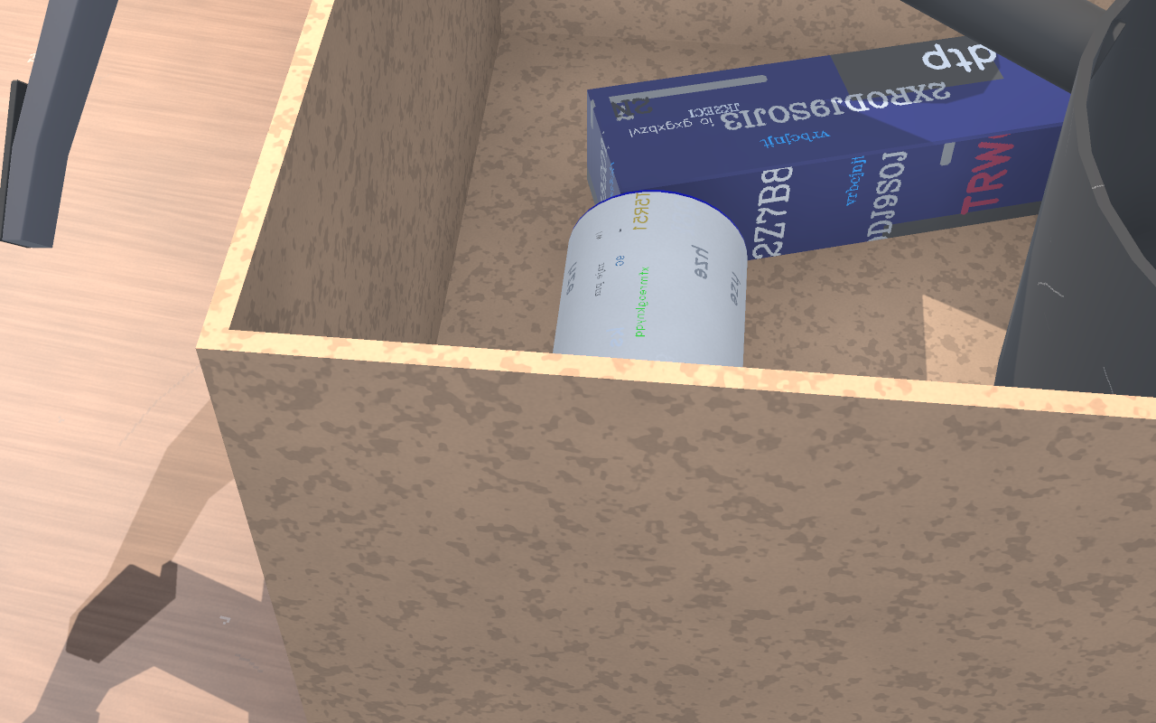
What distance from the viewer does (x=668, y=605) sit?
304mm

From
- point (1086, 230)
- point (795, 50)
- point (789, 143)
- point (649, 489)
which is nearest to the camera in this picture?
point (649, 489)

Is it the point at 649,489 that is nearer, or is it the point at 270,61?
the point at 649,489

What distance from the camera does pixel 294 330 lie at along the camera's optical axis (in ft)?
0.993

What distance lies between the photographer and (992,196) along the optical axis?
1.633 feet

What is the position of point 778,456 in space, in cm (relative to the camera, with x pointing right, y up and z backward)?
(3.4, -1.6, -26.3)

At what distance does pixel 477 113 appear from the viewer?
1.728 feet

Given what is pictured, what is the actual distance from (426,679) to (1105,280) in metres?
0.176

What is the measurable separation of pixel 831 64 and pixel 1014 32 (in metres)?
0.105

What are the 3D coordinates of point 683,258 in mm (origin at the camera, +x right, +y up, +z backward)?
(29, 28, -427)

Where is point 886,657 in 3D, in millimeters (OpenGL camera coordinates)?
(61, -59, -310)

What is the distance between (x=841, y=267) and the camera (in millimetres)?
496

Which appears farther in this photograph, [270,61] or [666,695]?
[270,61]

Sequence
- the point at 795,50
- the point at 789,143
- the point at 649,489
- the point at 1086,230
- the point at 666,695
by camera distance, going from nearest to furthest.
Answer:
the point at 649,489 < the point at 666,695 < the point at 1086,230 < the point at 789,143 < the point at 795,50

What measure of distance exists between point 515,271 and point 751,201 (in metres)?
0.078

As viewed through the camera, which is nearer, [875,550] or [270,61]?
[875,550]

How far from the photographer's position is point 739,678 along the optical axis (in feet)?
1.059

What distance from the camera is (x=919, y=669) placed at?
1.025 ft

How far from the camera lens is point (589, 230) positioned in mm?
444

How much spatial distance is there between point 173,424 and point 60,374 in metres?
0.042

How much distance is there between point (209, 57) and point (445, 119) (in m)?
0.147

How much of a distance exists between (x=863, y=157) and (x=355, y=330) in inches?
7.35

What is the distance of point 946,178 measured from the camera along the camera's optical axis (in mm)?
487
